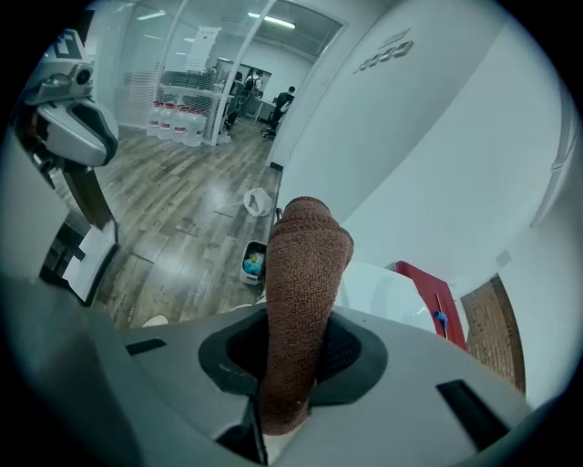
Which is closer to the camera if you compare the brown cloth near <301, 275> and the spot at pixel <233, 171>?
the brown cloth near <301, 275>
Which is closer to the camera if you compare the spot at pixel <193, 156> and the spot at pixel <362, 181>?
the spot at pixel <362, 181>
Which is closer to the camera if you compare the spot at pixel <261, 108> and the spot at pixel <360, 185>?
the spot at pixel <360, 185>
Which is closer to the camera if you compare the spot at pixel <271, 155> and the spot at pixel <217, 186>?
the spot at pixel <217, 186>
